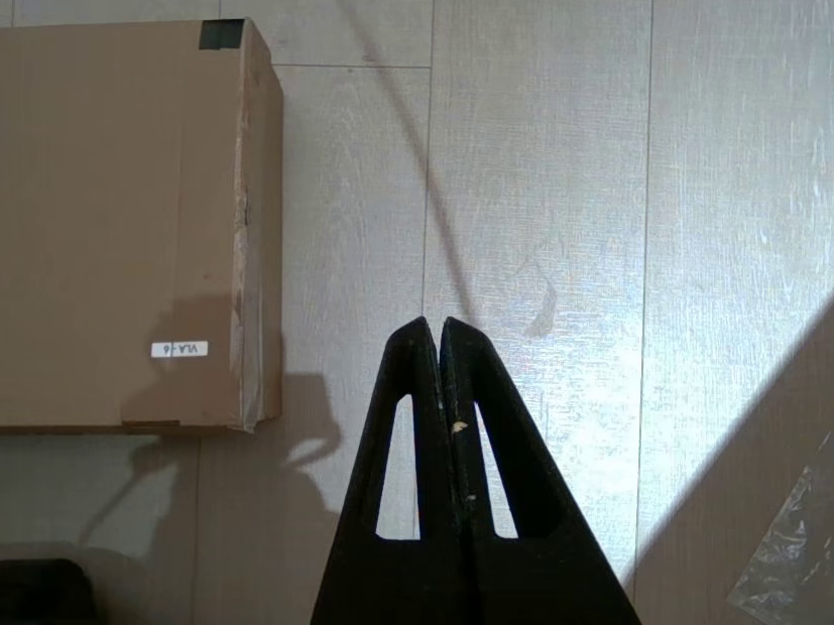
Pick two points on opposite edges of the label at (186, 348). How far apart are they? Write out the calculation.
Physical span: about 4.1 cm
Endpoints: (150, 350), (207, 348)
Span in pixels = sqrt((207 - 150)^2 + (350 - 348)^2) = 57 px
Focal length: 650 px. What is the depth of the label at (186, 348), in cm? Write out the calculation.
Distance from the camera = focal length * physical span / span in pixels = 650 * 4.1 / 57 = 46.8 cm
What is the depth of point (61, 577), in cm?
55.2
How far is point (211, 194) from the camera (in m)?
0.48
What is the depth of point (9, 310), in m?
0.47
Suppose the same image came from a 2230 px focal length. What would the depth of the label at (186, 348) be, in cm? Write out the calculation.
Distance from the camera = focal length * physical span / span in pixels = 2230 * 4.1 / 57 = 160.4 cm
